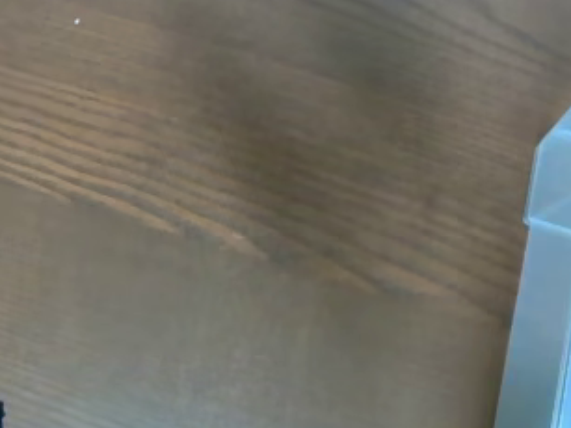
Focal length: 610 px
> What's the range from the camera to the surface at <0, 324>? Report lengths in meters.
0.372 m
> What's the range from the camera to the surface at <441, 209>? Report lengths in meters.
0.419 m
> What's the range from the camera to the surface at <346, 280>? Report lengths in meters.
0.399 m
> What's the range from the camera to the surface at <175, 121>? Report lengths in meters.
0.420 m
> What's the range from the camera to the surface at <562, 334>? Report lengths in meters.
0.266 m
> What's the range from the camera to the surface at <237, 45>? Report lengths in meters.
0.440 m
